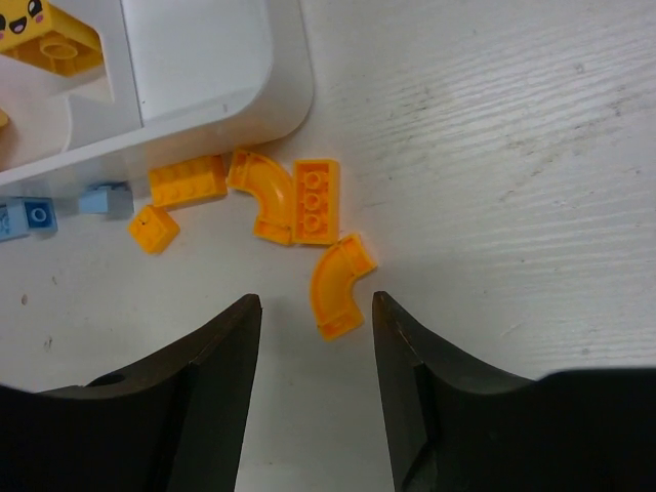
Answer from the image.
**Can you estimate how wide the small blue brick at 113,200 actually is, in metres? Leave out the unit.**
0.012

